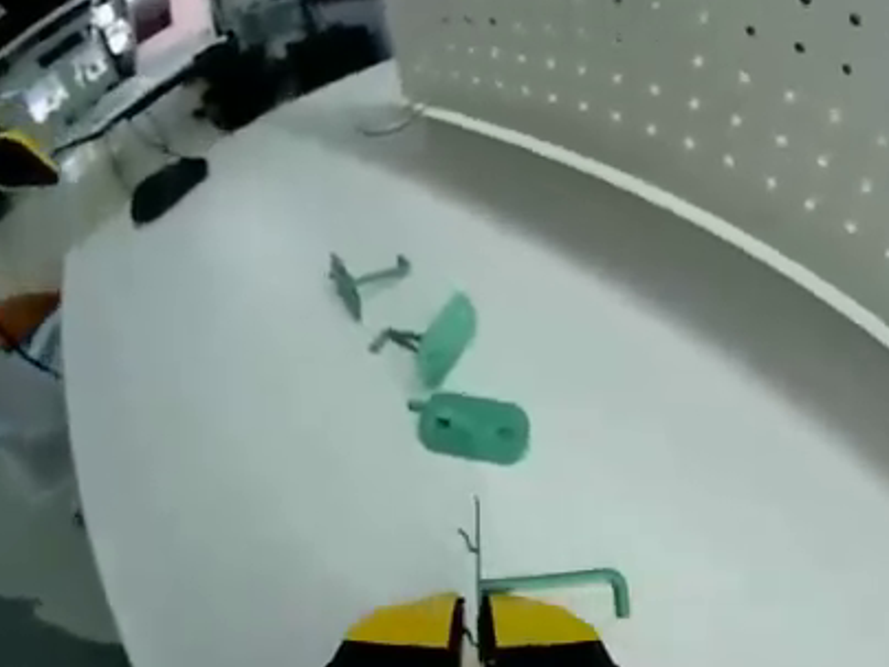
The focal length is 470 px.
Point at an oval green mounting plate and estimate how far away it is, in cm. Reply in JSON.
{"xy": [465, 425], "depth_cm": 18.1}
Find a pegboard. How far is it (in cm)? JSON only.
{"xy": [718, 62], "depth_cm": 17.0}
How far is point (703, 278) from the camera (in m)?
0.22
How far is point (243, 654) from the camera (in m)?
0.14
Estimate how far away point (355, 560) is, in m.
0.16
